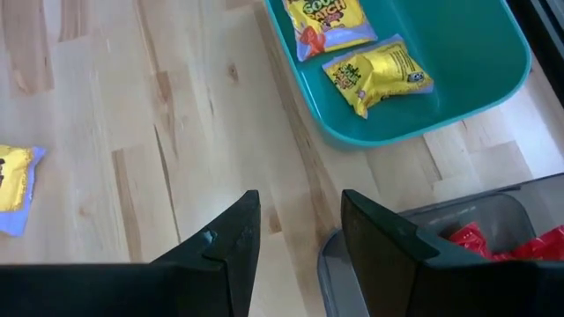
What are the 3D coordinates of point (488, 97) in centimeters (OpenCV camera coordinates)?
(14.2, -4.1, 19.3)

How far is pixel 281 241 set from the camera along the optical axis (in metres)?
0.24

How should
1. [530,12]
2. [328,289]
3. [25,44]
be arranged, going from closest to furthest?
[328,289] < [530,12] < [25,44]

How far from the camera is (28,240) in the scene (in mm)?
246

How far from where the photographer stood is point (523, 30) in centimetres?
26.6

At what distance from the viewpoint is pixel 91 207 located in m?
0.25

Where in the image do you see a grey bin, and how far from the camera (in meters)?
[432, 219], 0.239 meters

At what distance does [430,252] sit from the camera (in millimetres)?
62

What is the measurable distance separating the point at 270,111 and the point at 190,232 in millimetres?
127

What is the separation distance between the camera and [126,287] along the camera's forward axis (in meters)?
0.03

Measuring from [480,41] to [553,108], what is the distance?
0.385 ft

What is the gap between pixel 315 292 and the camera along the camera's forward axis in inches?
9.09

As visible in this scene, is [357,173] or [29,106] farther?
[29,106]

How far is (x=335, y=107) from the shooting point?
0.845 ft

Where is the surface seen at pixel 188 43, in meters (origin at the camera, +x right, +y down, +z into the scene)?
(-0.090, -0.112, 0.280)

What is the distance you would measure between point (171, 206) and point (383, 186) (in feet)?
0.61

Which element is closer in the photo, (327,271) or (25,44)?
(327,271)

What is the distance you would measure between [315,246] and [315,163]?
0.232ft
